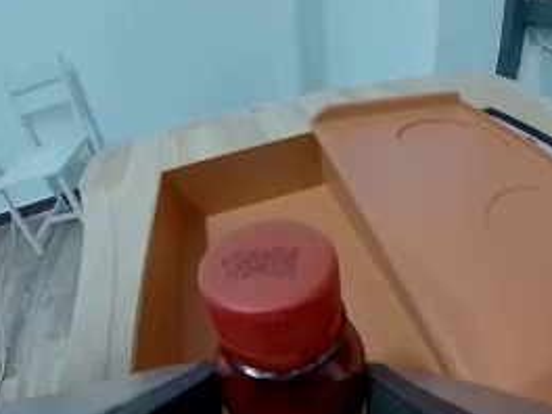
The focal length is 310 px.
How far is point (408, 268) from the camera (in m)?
0.131
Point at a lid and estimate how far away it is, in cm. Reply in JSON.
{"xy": [268, 281], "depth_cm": 7.5}
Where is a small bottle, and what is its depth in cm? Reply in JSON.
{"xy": [291, 364], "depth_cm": 8.2}
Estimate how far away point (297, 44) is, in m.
1.236
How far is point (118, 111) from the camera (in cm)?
152.4
